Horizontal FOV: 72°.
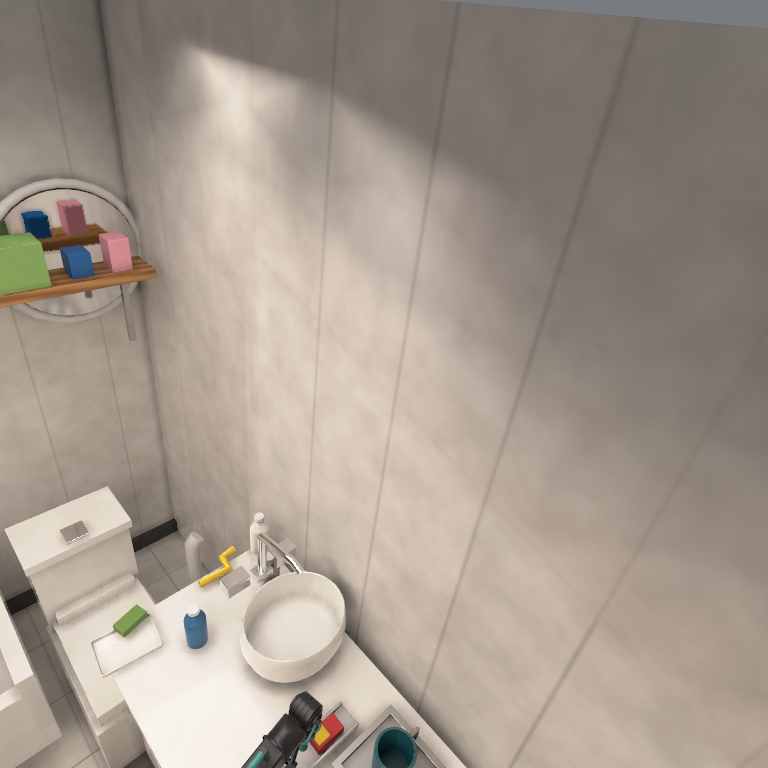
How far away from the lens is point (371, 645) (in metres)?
1.773

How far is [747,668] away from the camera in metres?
0.850

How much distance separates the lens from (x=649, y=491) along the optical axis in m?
0.875

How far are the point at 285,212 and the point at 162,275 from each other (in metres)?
0.930

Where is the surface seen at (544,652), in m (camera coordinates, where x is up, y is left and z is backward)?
(-0.601, -0.359, -1.178)

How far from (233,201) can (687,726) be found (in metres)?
1.616

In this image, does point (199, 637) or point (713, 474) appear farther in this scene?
point (199, 637)

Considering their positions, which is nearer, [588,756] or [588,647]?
[588,647]

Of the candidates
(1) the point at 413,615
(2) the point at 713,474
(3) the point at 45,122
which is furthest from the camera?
(3) the point at 45,122

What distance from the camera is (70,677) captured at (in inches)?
79.47

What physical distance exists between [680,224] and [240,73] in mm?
1106

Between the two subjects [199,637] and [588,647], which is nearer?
[588,647]

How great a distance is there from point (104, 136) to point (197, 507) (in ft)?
5.593

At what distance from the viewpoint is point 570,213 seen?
82.2 cm

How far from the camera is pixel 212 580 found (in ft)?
6.080

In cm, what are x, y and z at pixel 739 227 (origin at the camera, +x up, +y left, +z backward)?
(20.0, -45.3, -67.1)

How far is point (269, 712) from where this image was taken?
1.537 meters

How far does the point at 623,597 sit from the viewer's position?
97.9cm

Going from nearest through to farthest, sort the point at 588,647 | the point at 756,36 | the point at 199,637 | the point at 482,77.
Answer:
the point at 756,36, the point at 482,77, the point at 588,647, the point at 199,637

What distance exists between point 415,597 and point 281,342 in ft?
2.725

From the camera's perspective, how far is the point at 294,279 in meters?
1.418

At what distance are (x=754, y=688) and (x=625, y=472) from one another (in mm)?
393

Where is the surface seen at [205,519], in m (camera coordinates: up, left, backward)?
(-0.679, 0.895, -2.638)
